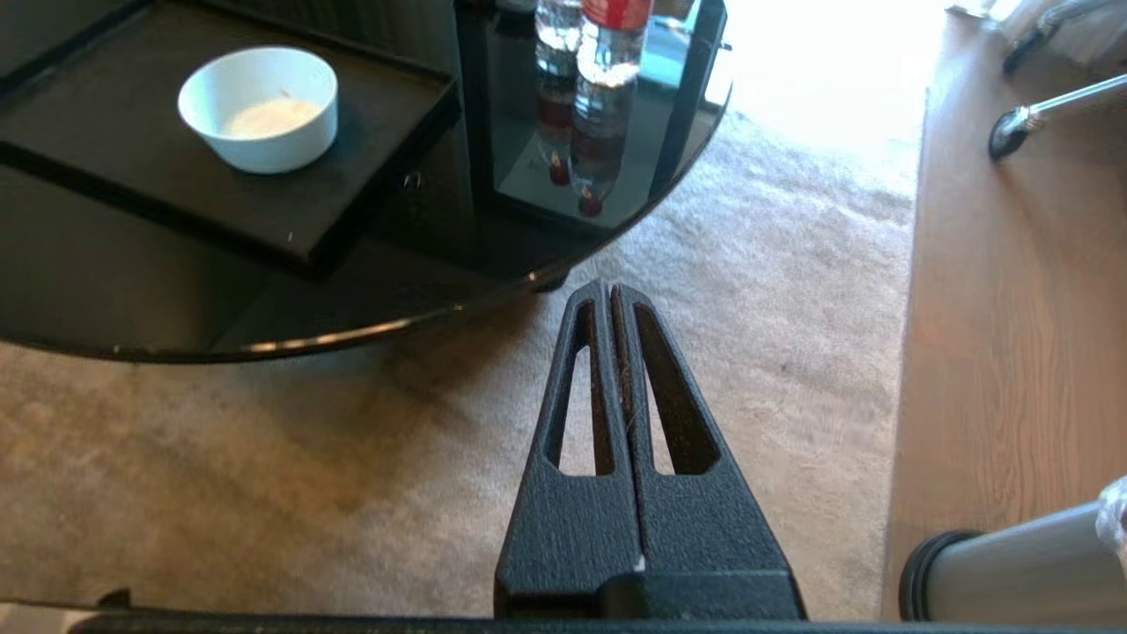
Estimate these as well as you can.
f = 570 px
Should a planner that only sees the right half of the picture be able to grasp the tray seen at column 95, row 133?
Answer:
no
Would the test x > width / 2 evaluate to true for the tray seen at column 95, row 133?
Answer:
no
